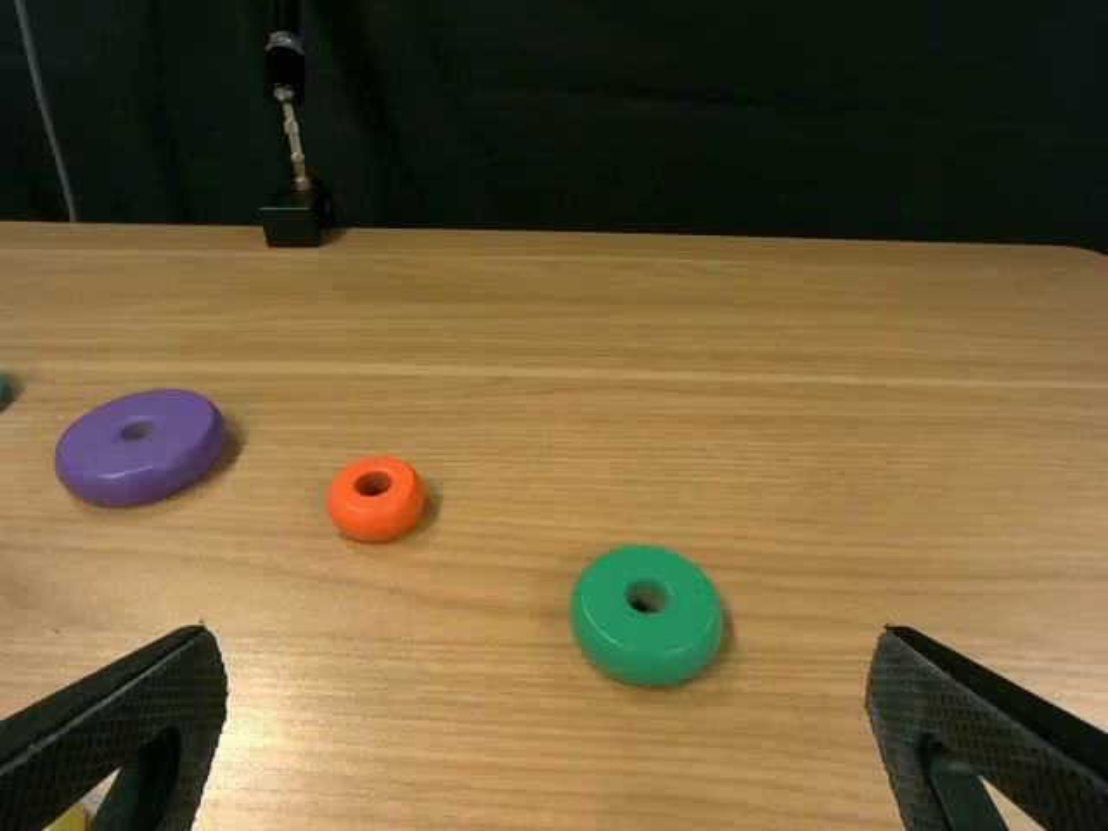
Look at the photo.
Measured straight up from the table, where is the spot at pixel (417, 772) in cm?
0.0
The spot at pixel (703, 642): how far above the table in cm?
1.8
